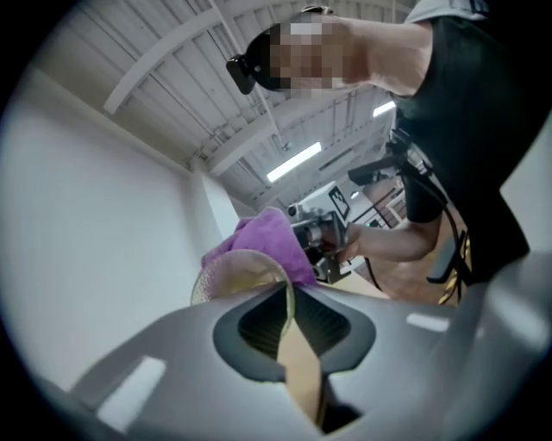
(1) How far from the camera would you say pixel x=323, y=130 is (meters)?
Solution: 2.501 meters
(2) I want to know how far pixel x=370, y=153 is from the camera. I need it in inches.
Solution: 165.3 inches
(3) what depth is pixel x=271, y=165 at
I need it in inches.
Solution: 106.8 inches
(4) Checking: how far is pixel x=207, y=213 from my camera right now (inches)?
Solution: 48.9 inches
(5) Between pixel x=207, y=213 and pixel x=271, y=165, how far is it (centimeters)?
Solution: 191.4 centimeters
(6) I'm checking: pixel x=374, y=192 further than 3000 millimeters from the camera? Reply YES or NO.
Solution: YES
